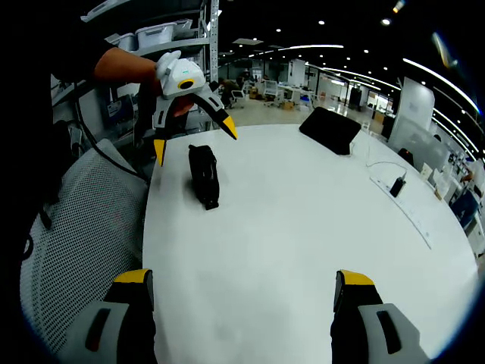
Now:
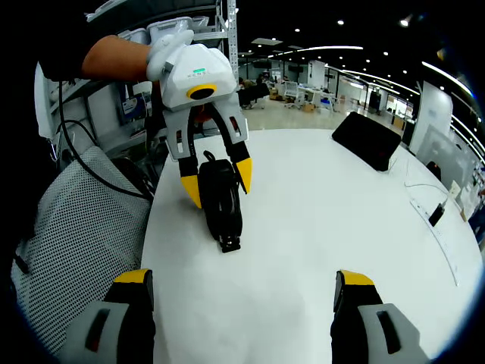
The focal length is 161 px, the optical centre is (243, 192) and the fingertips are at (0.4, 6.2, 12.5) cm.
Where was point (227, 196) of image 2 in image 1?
[208, 167]
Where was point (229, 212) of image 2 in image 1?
[209, 179]
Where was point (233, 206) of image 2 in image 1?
[212, 175]
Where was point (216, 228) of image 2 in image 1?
[202, 193]
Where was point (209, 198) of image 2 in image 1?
[196, 168]
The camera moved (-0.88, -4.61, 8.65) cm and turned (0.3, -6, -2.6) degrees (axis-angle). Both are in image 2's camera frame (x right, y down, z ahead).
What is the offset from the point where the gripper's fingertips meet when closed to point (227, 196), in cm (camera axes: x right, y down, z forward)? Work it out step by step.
In image 1: (208, 167)
Lens distortion: small
Corrected for the turn = (208, 167) rotated by (-0.3, 6, 2.6) degrees = (226, 167)
Disparity in y = 167 - 196 = -29 px
Pixels from centre = 167 - 192 = -25 px
Depth = (focal length * move down - pixels from centre * move ahead) / disparity = (161 * (-4.61) - (-25) * 8.65) / (-29) = (-742.21 - (-216.25)) / (-29) = -525.96 / (-29) = 18.1 cm
Right of the camera = (x - centre x) * depth / focal length = (227 - 243) * 18.1 / 161 = -1.8 cm
Down from the camera = (y - centre y) * depth / focal length = (196 - 192) * 18.1 / 161 = 0.4 cm
Offset = (right, down, depth) - fingertips = (-1.8, 0.4, 18.1) - (0.4, 6.2, 12.5) = (-2.2, -5.8, 5.6) cm
Is that point where the fingertips would close? no
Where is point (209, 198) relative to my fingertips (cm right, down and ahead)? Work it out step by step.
In image 1: (196, 168)
Lens distortion: small
Corrected for the turn = (196, 168) rotated by (-0.3, 6, 2.6) degrees = (215, 168)
Disparity in y = 168 - 198 = -30 px
Pixels from centre = 168 - 192 = -24 px
Depth = (focal length * move down - pixels from centre * move ahead) / disparity = (161 * (-4.61) - (-24) * 8.65) / (-30) = (-742.21 - (-207.6)) / (-30) = -534.61 / (-30) = 17.8 cm
Right of the camera ≈ -3.9 cm
Down from the camera ≈ 0.6 cm
Offset = (right, down, depth) - fingertips = (-3.9, 0.6, 17.8) - (0.4, 6.2, 12.5) = (-4.3, -5.6, 5.3) cm
Is that point where the fingertips would close? no
